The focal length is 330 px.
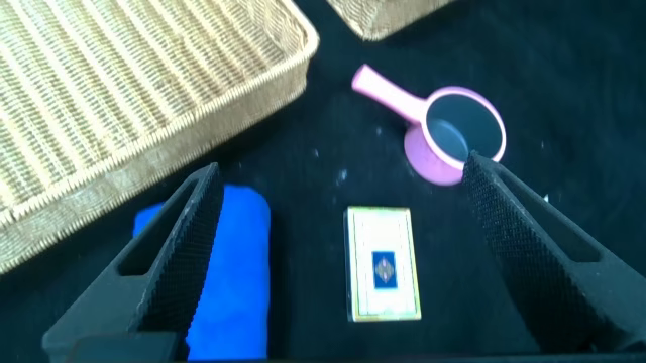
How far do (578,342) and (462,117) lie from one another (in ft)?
1.026

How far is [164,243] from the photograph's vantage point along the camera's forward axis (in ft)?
0.278

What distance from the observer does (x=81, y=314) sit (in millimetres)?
66

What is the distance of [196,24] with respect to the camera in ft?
1.152

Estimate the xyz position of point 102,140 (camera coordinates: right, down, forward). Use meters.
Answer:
(-0.193, -0.036, 0.292)

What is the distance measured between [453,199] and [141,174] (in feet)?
0.972

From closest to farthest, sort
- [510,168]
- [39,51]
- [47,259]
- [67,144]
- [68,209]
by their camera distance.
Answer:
[68,209] → [47,259] → [67,144] → [39,51] → [510,168]

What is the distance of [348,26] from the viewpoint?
15.56 inches

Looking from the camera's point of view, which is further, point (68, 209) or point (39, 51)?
point (39, 51)

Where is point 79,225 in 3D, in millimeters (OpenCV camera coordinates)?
(-195, 37, 266)

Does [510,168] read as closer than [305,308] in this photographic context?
No

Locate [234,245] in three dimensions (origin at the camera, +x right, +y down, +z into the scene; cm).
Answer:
(-5.9, 4.7, 23.6)

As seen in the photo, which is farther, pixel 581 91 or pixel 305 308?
pixel 581 91

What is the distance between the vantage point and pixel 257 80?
0.889 ft

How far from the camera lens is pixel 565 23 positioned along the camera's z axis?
1.558 feet

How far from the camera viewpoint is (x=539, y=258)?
8.0 cm

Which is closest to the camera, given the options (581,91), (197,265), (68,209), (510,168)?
(197,265)

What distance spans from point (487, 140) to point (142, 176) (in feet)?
1.061

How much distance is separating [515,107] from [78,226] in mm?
479

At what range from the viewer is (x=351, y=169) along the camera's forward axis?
329mm

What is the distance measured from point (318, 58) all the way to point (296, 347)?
0.294 metres

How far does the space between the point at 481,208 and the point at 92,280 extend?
28.9cm

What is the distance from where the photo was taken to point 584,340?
6.8 centimetres
